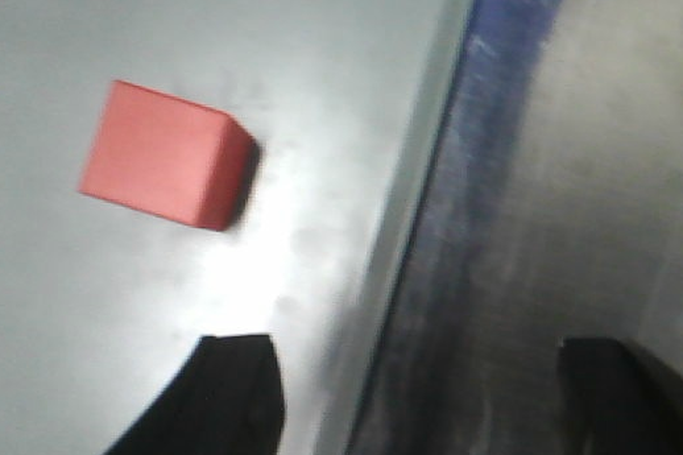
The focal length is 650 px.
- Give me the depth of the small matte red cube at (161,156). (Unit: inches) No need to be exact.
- 8 in
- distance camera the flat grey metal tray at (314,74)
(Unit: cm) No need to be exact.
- 24 cm
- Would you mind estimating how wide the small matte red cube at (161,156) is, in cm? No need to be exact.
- 4 cm
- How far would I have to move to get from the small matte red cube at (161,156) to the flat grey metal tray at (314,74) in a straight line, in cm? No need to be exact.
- 7 cm
